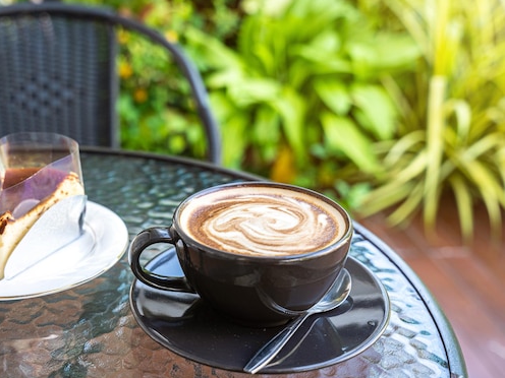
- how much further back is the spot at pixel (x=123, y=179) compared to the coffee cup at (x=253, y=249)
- 25.6cm
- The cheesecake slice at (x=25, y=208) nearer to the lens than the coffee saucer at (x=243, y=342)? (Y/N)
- N
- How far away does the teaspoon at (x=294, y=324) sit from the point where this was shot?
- 56.2cm
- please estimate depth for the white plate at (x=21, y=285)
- 61.0cm
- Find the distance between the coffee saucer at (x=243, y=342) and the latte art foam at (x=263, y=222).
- 8.0cm
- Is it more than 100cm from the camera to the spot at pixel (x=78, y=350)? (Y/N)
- N
